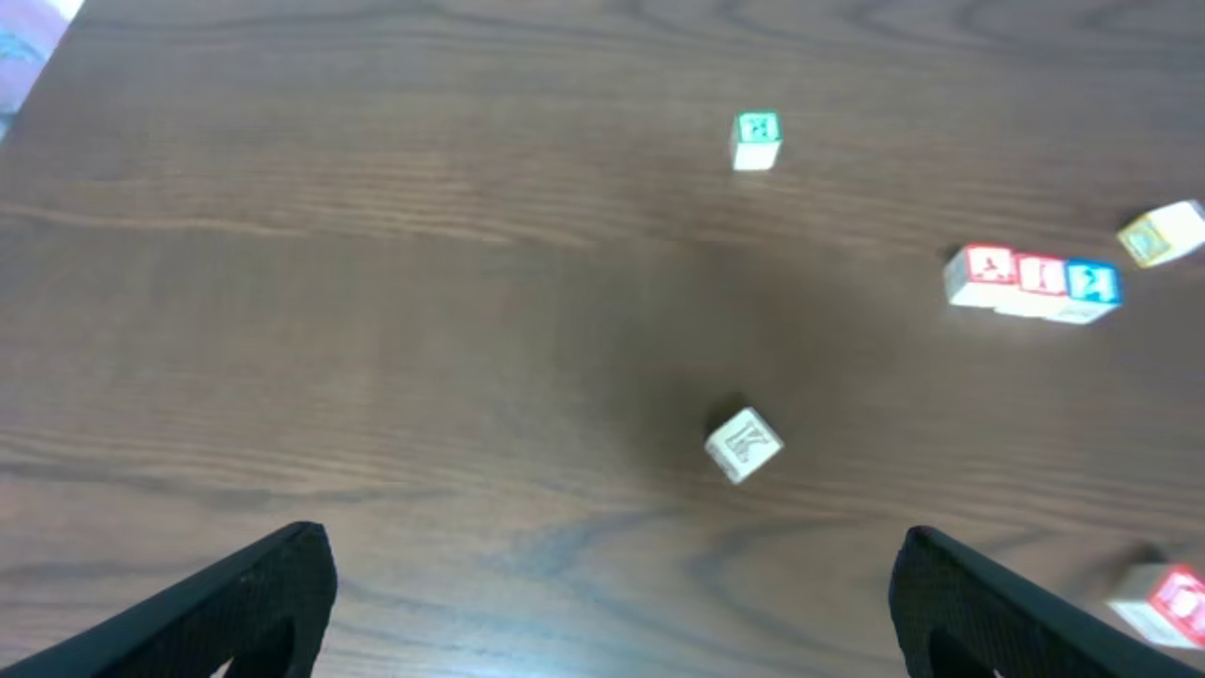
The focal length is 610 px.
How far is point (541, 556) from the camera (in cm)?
36.5
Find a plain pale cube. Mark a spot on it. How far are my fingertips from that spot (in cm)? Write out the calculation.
Where the fingertips would meet: pixel (599, 557), depth ≈ 9.5 cm
Plain pale cube: pixel (742, 443), depth ≈ 35.7 cm
Forward = object depth - fingertip depth = 35.7 - 9.5 = 26.2 cm
Right of the fingertips ≈ 8.1 cm
Down from the fingertips ≈ 2.6 cm
Straight-line distance = sqrt(forward^2 + right^2 + down^2) = sqrt(26.2^2 + 8.1^2 + 2.6^2) = 27.5 cm
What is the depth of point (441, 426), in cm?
39.7
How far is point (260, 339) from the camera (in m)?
0.426
